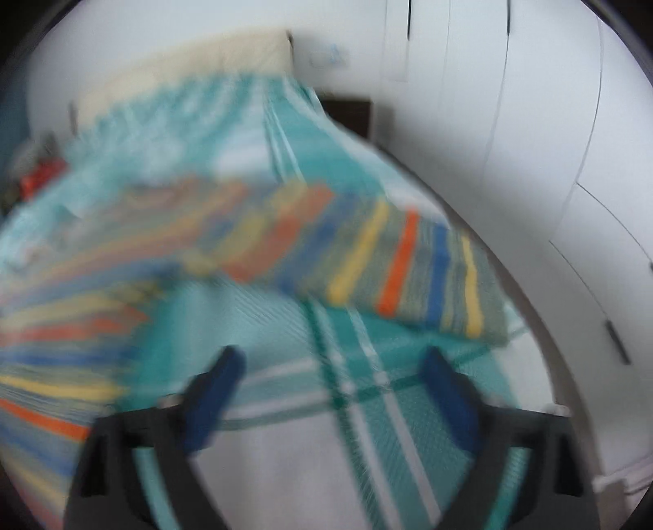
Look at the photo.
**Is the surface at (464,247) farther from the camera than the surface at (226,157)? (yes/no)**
no

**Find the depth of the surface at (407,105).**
Its depth is about 113.8 centimeters.

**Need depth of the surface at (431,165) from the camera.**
Looks like 108.0 centimeters.

